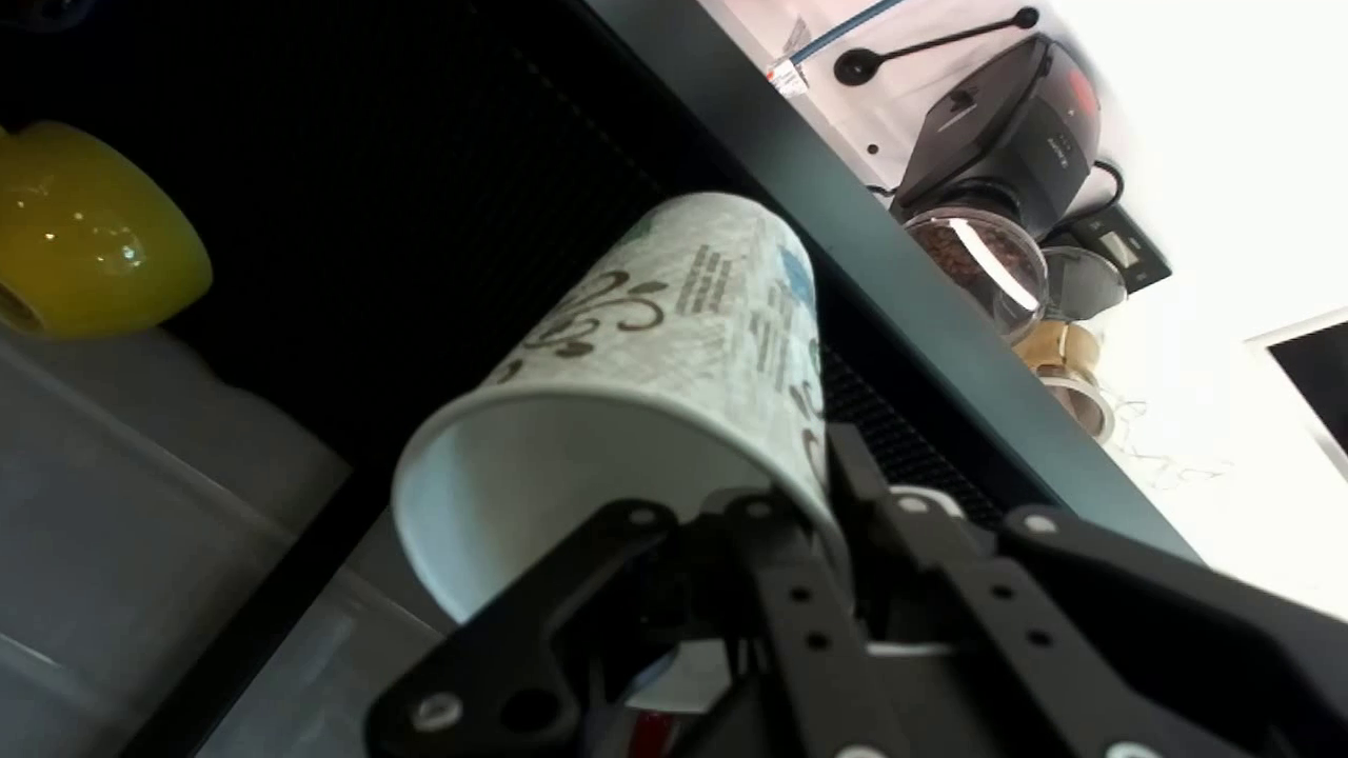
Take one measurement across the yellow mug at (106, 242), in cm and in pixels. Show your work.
Real span ≈ 8.2 cm
Edges: (106, 143), (106, 335)
Apparent span = 335 − 143 = 192 px
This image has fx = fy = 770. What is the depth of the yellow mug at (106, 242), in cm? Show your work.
Depth = focal length × real span ÷ apparent span = 770 × 8.2 ÷ 192 = 32.9 cm
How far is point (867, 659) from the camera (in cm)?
8.5
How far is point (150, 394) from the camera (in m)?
0.41
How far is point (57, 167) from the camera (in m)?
0.32
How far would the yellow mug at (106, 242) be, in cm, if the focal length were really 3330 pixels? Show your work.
Depth = focal length × real span ÷ apparent span = 3330 × 8.2 ÷ 192 = 142.2 cm
